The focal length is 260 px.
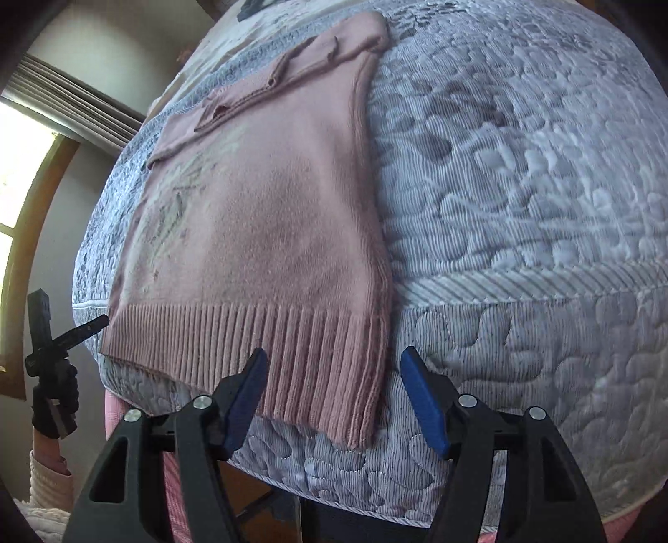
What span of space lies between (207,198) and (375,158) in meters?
0.182

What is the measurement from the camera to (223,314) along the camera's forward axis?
0.187m

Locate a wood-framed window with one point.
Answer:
(21, 208)

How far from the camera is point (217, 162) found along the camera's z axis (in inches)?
10.08

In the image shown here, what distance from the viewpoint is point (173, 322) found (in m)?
0.218

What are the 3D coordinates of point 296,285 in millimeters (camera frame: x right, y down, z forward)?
(-25, 1, 167)

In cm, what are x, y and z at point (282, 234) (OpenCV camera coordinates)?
(-3.7, -3.6, 17.8)

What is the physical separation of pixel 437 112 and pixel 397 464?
0.749ft

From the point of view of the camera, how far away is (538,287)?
0.097 m

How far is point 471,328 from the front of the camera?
0.113 meters

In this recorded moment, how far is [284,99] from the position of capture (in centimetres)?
24.5

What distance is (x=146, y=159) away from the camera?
17.29 inches

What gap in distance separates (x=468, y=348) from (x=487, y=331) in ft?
0.042

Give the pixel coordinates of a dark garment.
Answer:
(250,6)

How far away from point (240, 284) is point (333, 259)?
7.8cm

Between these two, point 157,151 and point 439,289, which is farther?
point 157,151

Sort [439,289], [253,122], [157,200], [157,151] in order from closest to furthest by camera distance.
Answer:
[439,289] < [253,122] < [157,200] < [157,151]

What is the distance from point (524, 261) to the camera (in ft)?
0.337

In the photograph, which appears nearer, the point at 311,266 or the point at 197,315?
the point at 311,266
